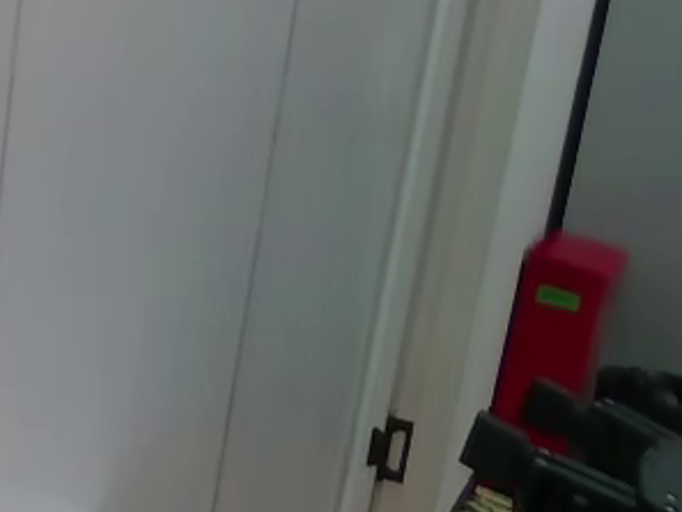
Which sits in front relative to the camera, the spot at (611, 30) or the spot at (56, 37)?
the spot at (56, 37)
Which would the camera see as farther away: the spot at (301, 134) or the spot at (299, 437)?
the spot at (299, 437)
How much more remote from the camera is the spot at (651, 242) than the spot at (203, 125)?
161.5 centimeters
I'm wondering how far the spot at (651, 242) is from the spot at (132, 345).
178.4 centimeters
